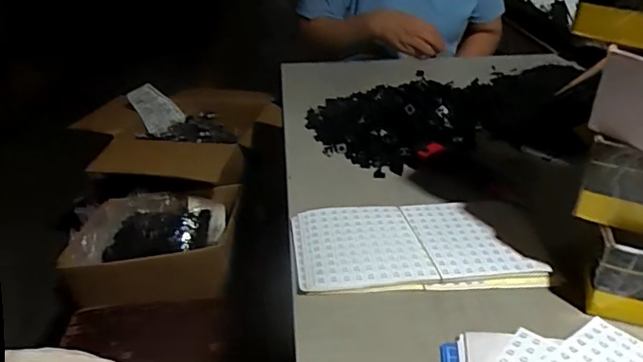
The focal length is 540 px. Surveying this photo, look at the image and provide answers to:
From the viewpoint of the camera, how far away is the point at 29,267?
1.82m

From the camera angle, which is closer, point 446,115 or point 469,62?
point 446,115

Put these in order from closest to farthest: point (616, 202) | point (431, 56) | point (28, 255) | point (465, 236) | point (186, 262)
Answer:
point (616, 202), point (465, 236), point (186, 262), point (431, 56), point (28, 255)

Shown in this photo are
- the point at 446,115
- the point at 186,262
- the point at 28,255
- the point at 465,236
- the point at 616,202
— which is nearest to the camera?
the point at 616,202

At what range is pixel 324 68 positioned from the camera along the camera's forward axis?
1002mm

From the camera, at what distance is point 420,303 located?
487mm

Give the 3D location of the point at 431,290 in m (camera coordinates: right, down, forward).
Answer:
(0.101, 0.100, 0.499)

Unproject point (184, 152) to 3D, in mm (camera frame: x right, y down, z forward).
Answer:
(-285, -60, 1133)

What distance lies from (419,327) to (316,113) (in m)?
0.42

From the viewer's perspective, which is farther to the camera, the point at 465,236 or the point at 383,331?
the point at 465,236

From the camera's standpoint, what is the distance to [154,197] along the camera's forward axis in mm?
1094

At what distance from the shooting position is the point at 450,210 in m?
0.59

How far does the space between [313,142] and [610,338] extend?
434 millimetres

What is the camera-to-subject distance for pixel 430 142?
0.70m

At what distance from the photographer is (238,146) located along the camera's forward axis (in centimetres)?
112.9

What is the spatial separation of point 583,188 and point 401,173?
0.852 ft

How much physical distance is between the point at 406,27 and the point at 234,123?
1.697 feet

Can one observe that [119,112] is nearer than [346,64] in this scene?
No

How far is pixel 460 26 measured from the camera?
115.5cm

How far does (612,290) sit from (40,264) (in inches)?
71.26

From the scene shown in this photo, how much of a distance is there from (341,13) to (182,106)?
49.0cm

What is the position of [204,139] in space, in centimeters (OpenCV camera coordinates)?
(-25.5, -9.0, 118.6)

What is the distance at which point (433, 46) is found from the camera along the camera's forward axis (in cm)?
99.7
